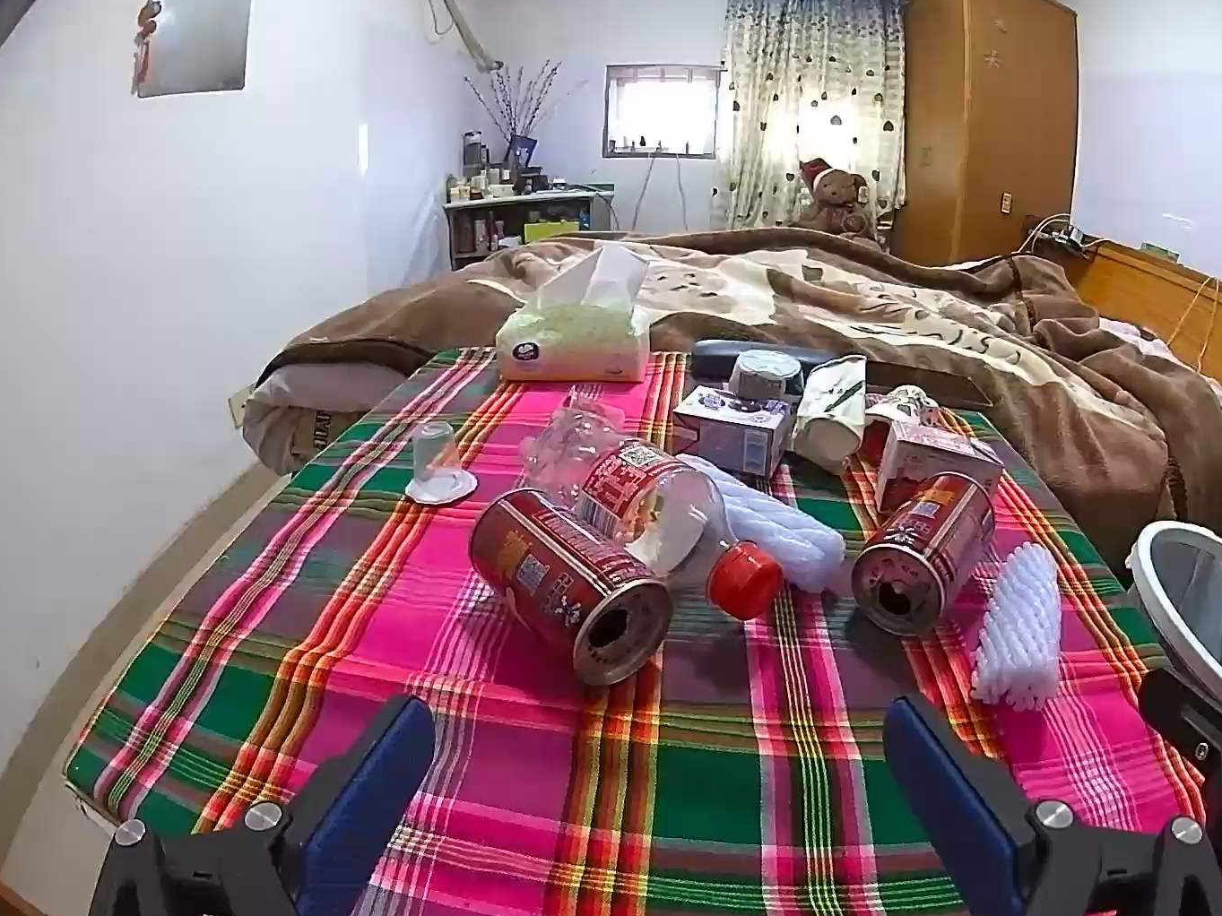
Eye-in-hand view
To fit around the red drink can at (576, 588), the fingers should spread 0.045 m.
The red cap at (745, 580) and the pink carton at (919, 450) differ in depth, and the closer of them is the red cap.
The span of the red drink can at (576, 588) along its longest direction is 0.094 m.
